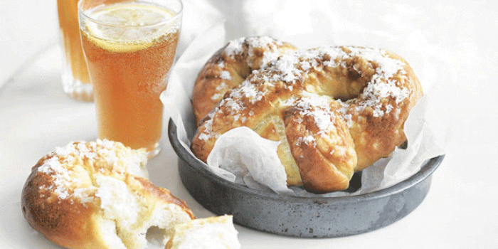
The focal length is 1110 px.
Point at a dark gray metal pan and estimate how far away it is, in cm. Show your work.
Location: (302, 207)
Opposite edges: (189, 192), (413, 209)
Size in the image = √((413 − 189)² + (209 − 192)²) = 225 px
Real size ≈ 18.0 cm
Depth = focal length × real size / size in the image = 1110 × 18.0 / 225 = 88.8 cm
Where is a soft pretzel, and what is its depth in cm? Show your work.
Location: (321, 111)
Opposite edges: (197, 130), (421, 94)
Size in the image = √((421 − 197)² + (130 − 94)²) = 227 px
Real size ≈ 18.5 cm
Depth = focal length × real size / size in the image = 1110 × 18.5 / 227 = 90.5 cm
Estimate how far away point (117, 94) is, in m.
0.992
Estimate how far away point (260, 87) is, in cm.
92.5
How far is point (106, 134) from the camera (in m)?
1.019
